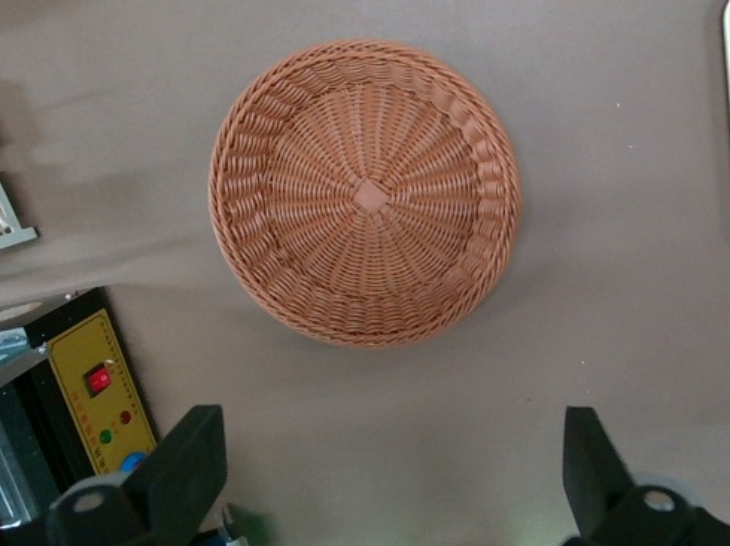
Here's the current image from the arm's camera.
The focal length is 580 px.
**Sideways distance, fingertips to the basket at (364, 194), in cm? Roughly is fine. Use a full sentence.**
Centering the tool tip on the basket at (364, 194) calls for a sideways translation of 6 cm to the left.

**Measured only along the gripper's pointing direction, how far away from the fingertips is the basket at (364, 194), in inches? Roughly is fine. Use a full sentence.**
The gripper's remaining advance to be level with the basket at (364, 194) is 17 in.

